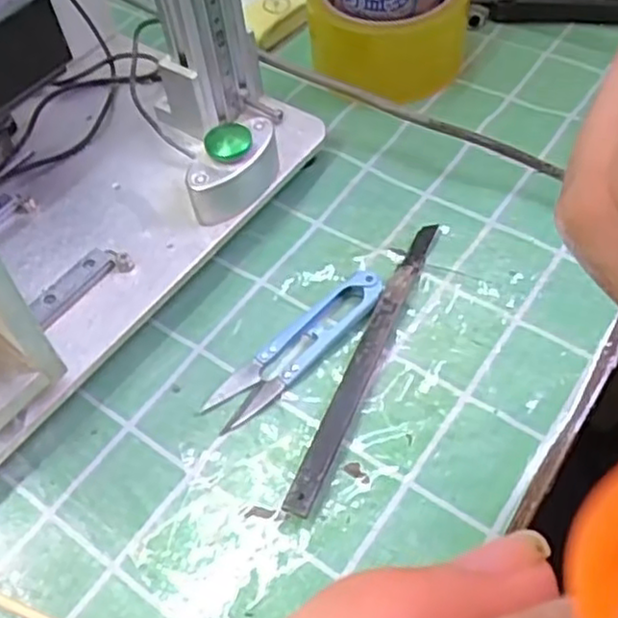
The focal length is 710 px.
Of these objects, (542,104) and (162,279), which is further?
(542,104)

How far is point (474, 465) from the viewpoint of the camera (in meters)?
0.293

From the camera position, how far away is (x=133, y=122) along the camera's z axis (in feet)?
1.322

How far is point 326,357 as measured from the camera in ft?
1.072

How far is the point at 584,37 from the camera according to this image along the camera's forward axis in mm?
451

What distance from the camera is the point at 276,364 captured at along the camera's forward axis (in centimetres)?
32.7

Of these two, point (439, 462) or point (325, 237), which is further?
point (325, 237)

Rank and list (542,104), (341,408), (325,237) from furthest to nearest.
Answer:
(542,104), (325,237), (341,408)

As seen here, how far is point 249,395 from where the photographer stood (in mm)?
318

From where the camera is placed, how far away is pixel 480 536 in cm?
27.6

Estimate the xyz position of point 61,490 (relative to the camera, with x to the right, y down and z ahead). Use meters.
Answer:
(-0.105, 0.077, 0.300)

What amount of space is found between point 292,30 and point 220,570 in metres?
0.339

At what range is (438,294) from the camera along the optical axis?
0.345m

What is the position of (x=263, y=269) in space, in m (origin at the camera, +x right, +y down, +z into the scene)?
(-0.023, -0.020, 0.361)

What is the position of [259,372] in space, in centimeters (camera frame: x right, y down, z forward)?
(-2.3, 2.9, 32.5)

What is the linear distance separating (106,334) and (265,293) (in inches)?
3.13

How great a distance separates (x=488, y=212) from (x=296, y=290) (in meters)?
0.111

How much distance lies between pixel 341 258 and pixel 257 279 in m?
0.044

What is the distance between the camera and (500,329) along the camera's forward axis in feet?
1.080

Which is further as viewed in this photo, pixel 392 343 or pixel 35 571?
pixel 392 343

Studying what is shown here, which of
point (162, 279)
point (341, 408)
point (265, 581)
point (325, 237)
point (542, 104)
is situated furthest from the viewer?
point (542, 104)

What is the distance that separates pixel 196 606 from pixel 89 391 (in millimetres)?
112

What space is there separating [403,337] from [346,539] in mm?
99
